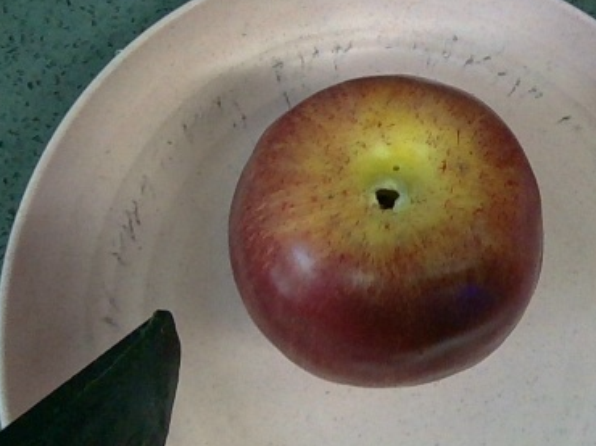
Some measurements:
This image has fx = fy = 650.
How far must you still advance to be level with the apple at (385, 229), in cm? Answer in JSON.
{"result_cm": 3.2}
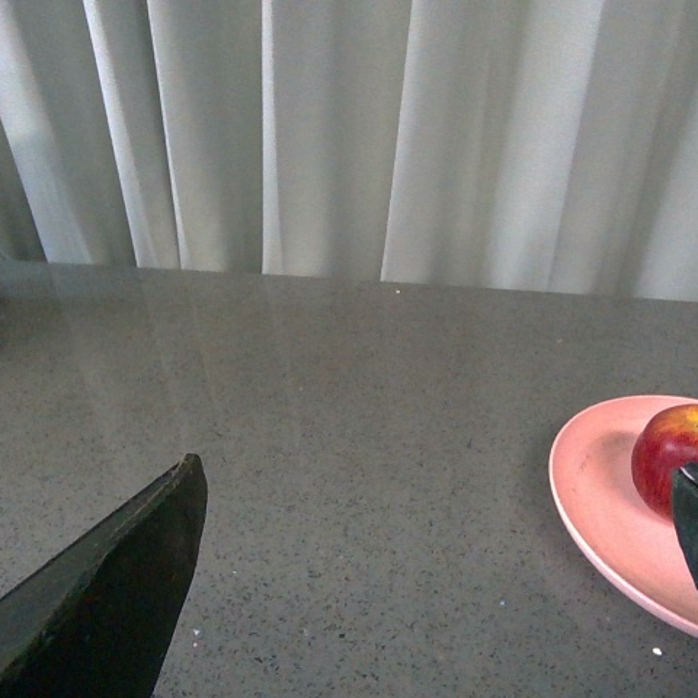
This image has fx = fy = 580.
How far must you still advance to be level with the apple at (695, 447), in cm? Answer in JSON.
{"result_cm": 21.1}
